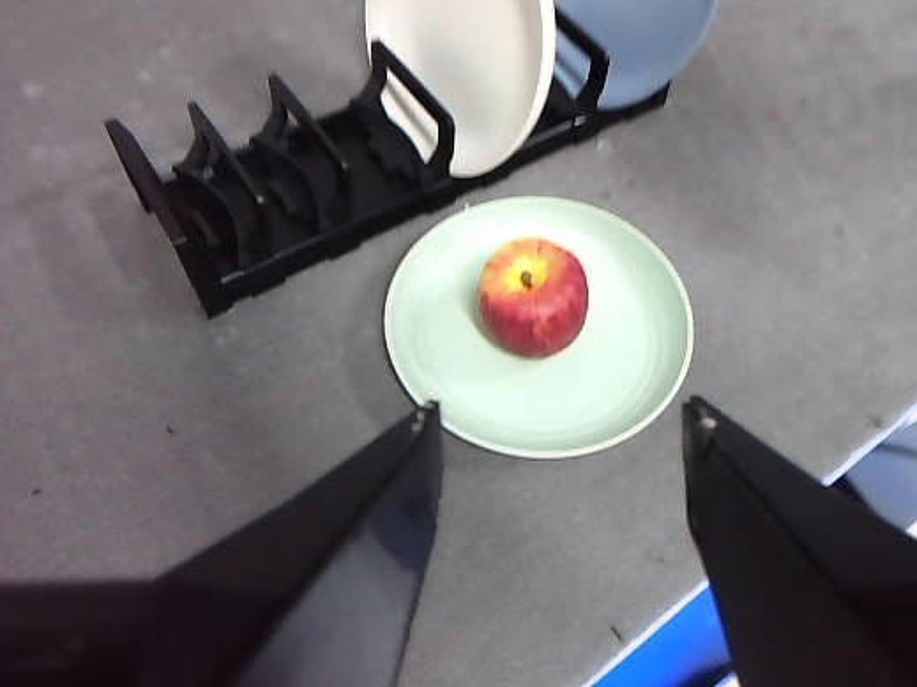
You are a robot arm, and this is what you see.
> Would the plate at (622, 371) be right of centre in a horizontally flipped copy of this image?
no
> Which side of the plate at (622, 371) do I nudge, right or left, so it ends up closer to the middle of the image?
right
